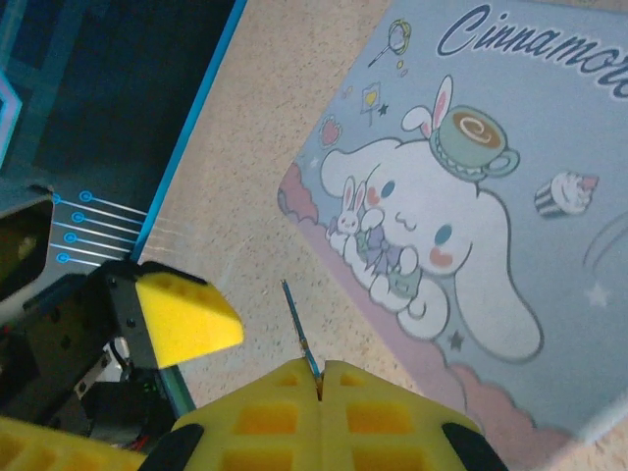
Is pixel (493, 262) or pixel (565, 382) the nearer one? -> pixel (565, 382)
Is the cartoon tin near (491, 196) or pixel (532, 383) the nearer one? -> pixel (532, 383)
Is pixel (404, 102) or pixel (567, 320) the nearer one? -> pixel (567, 320)
